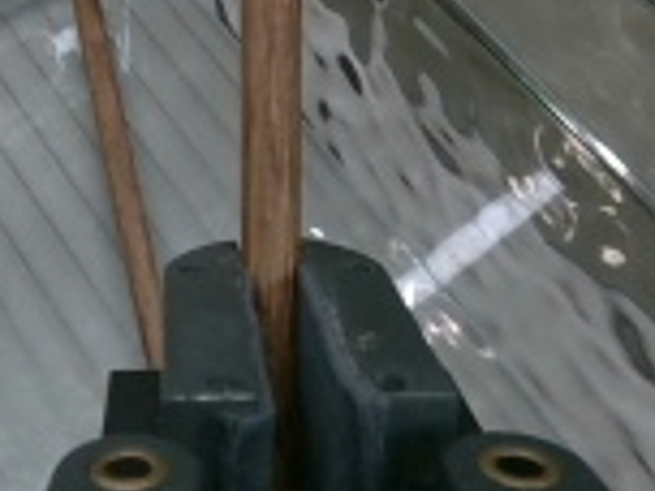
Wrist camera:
[request] Given the spot at pixel column 368, row 208 and the spot at pixel column 6, row 407, return the one closer to the camera.
[reply] the spot at pixel column 6, row 407
[request] Which one is deeper in the image, the spot at pixel column 493, row 191 or the spot at pixel column 15, row 144?
[reply] the spot at pixel column 15, row 144
[request] I want to know how far the spot at pixel column 493, row 191 is from the spot at pixel column 368, row 208.
[reply] ~5.0 centimetres
